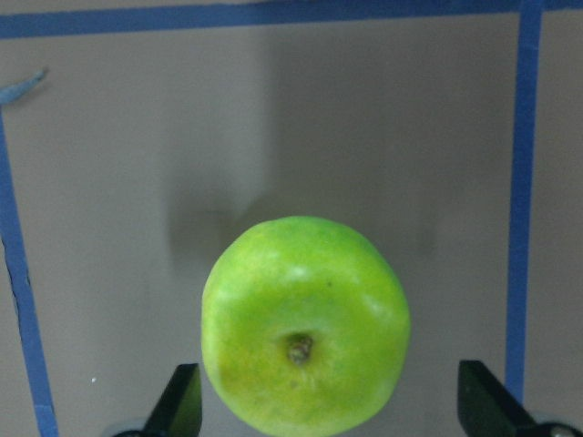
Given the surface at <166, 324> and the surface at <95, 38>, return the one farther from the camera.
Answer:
surface at <166, 324>
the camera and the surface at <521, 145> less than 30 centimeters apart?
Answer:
yes
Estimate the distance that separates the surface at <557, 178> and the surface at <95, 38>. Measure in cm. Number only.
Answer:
21.0
